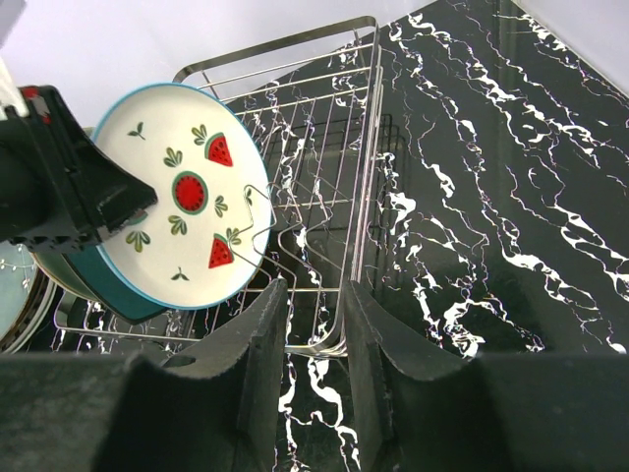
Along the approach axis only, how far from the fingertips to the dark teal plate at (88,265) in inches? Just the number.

5.4

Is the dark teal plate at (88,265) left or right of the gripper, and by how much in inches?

left by 8.5

